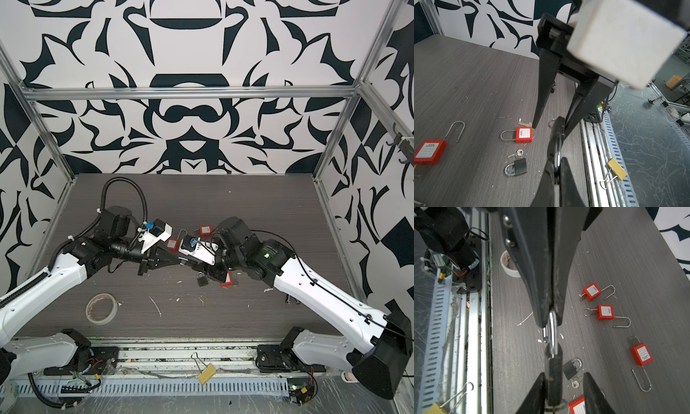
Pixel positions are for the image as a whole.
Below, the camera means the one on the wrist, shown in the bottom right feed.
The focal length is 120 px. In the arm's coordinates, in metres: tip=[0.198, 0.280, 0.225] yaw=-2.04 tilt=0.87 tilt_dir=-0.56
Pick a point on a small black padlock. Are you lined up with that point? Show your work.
Small black padlock: at (553, 377)
Where the gripper would land if lowered vertically: (564, 377)
Gap right in the picture ≈ -0.009 m
Gap up in the picture ≈ 0.002 m
Picture right, in the arm's axes = (cos(yaw), sin(yaw)) = (cos(-2.04), sin(-2.04)) = (-0.452, -0.892)
Picture up, in the arm's axes = (-sin(yaw), cos(yaw)) = (0.892, -0.452)
Move = gap right × picture right + gap up × picture up = -0.009 × (-0.452, -0.892) + 0.002 × (0.892, -0.452) = (0.006, 0.007) m
New position = tip + move = (0.198, 0.280) + (0.006, 0.007) = (0.204, 0.287) m
Distance to move = √(0.006² + 0.007²) = 0.009 m
Lined up (within 0.02 m)? 0.009 < 0.02, so yes
